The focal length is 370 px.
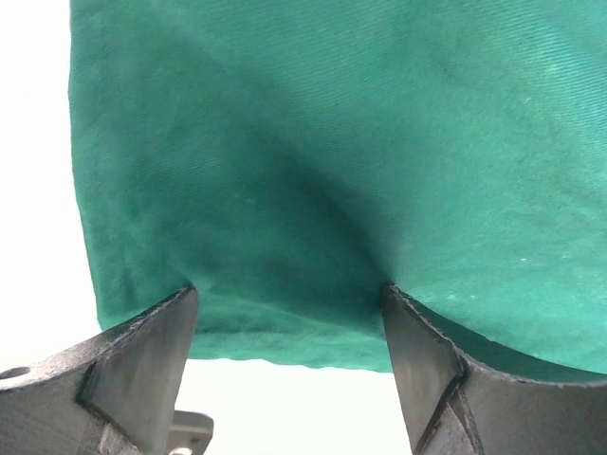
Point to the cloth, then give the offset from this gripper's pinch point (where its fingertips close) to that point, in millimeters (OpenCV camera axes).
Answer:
(313, 142), offset (9, -51, -38)

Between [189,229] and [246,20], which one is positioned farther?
[189,229]

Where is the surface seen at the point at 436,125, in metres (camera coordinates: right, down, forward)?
(0.037, -0.031, 0.109)

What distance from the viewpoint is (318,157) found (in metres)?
0.114

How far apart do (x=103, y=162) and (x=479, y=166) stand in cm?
11.6

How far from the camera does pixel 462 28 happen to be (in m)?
0.091

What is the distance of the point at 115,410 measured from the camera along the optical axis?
0.083 m

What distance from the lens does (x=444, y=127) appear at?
0.109 m

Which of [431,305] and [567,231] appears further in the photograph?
[431,305]

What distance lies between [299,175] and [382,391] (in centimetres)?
16.3

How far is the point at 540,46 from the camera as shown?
0.311ft

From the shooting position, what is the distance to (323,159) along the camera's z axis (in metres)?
0.114

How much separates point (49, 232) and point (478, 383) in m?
0.140

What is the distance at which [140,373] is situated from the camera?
3.78 inches

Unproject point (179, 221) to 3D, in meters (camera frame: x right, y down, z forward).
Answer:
(-0.044, -0.003, 0.125)

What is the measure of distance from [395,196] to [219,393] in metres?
0.156

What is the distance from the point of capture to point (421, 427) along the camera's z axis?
0.101 metres

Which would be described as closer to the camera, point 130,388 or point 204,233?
point 130,388
